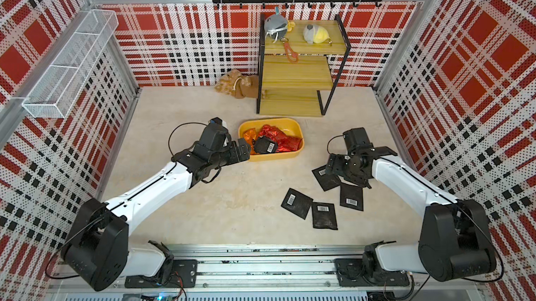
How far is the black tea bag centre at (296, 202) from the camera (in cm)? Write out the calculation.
Actual span ≈ 9.2 cm
Opposite edges: (284, 196), (309, 209)
Apparent span = √((309 − 284)² + (209 − 196)²) = 28 px
Focal length ≈ 260 px
Depth = focal length × actual span / apparent span = 260 × 9.2 / 28 = 85.4 cm
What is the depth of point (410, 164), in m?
1.04
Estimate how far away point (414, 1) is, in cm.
93.9
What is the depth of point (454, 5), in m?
0.83
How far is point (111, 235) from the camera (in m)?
0.41
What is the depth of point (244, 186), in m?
0.92
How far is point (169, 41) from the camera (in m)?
1.09
